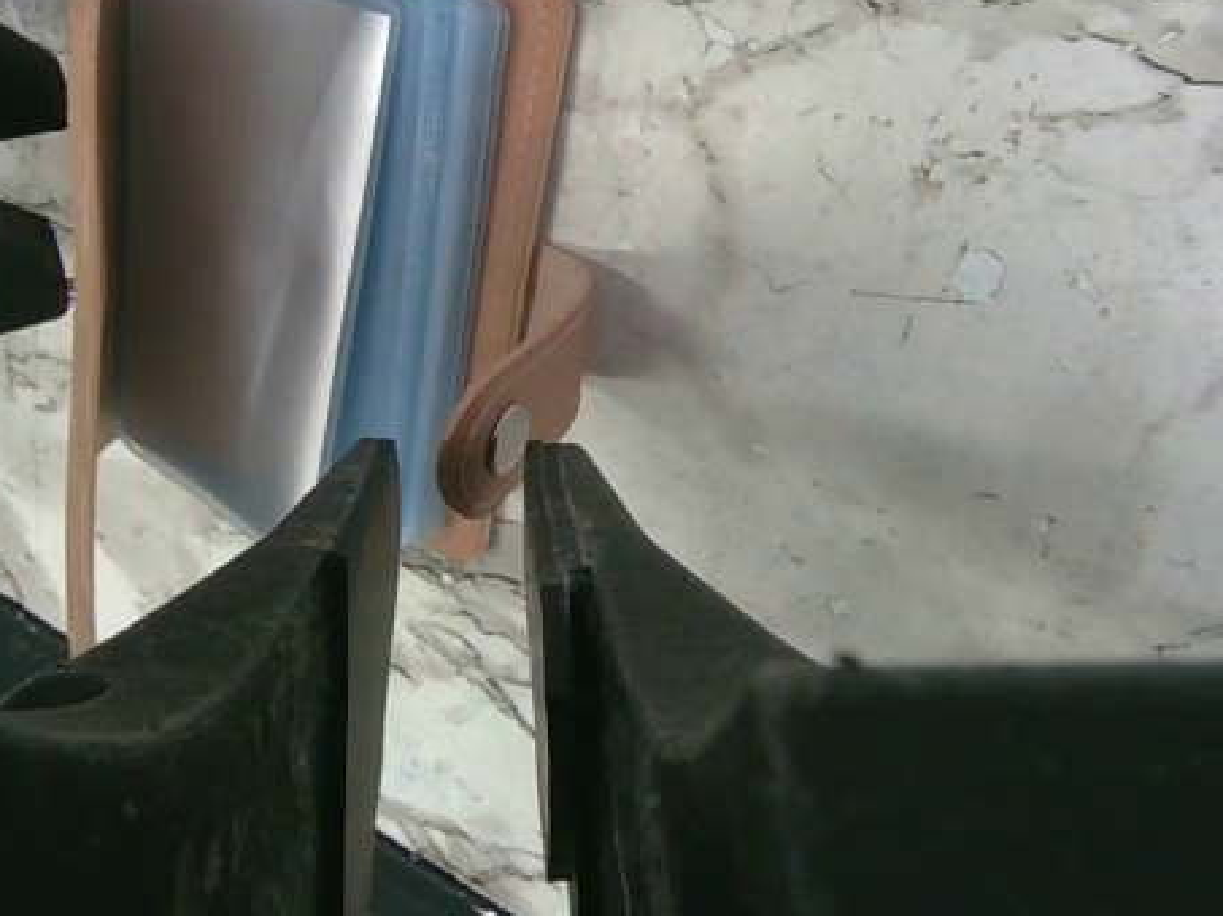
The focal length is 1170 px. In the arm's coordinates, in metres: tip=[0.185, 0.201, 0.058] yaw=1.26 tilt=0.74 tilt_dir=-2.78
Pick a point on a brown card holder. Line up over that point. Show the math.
Brown card holder: pixel (506, 371)
Spot straight below the gripper: (468, 460)
Gap right in the image ≈ 0.001 m
Gap up in the image ≈ 0.010 m
Image right, in the arm's axes = (cos(yaw), sin(yaw)) = (cos(1.26), sin(1.26)) = (0.306, 0.952)
Image up, in the arm's axes = (-sin(yaw), cos(yaw)) = (-0.952, 0.306)
Move = gap right · image right + gap up · image up = 0.001 · (0.306, 0.952) + 0.010 · (-0.952, 0.306) = (-0.009, 0.004) m
New position = tip + move = (0.185, 0.201) + (-0.009, 0.004) = (0.176, 0.205) m
Length of the move = √((-0.009)² + 0.004²) = 0.010 m
Lined up before moving (within 0.02 m)? 0.010 < 0.02, so yes
